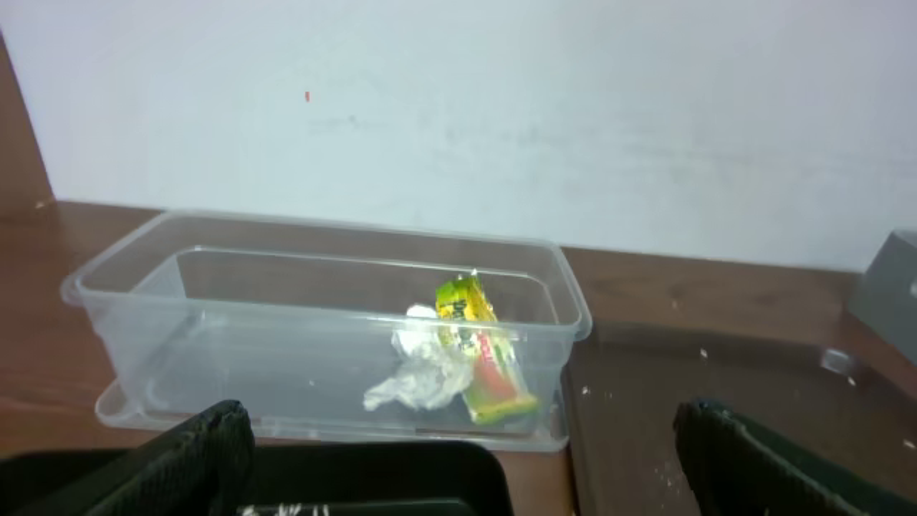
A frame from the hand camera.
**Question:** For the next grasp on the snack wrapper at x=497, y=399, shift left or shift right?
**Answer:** That's right.

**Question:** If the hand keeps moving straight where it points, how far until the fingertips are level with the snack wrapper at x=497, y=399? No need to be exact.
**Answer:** About 0.17 m, forward only.

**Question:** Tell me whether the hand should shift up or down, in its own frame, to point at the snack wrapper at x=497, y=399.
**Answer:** The gripper should go down.

